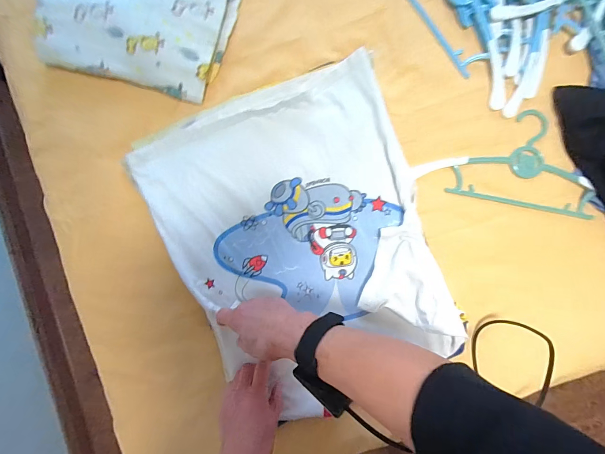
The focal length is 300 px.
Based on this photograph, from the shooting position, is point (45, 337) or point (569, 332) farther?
point (45, 337)

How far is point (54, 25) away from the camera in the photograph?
482 millimetres

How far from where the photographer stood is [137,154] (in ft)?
1.598

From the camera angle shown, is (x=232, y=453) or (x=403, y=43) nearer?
(x=232, y=453)

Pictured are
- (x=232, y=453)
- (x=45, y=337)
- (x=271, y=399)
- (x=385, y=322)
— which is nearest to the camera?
(x=232, y=453)

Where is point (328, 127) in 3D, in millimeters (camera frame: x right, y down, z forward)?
(43, -162, 490)

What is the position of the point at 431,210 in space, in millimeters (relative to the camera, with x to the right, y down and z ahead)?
(217, -27, 506)

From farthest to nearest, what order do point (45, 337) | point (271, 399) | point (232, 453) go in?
point (45, 337)
point (271, 399)
point (232, 453)

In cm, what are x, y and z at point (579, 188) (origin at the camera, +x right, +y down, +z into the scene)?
(45.6, -6.3, 49.5)

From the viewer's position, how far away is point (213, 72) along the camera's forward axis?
0.518m

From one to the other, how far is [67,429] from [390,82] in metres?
1.397

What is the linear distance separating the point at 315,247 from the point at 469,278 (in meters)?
0.271

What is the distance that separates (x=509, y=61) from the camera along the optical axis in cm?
50.0

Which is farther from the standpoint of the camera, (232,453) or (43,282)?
(43,282)

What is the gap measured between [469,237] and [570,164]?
0.662 ft

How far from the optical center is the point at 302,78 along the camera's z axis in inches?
19.54

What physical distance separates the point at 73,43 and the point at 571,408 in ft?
4.989

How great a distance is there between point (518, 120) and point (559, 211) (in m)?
0.166

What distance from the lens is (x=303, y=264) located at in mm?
494

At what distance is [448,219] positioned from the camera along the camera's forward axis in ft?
1.675

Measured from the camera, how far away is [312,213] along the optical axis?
49.6 cm

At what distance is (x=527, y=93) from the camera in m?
0.502

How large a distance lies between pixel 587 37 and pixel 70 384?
159.8 cm
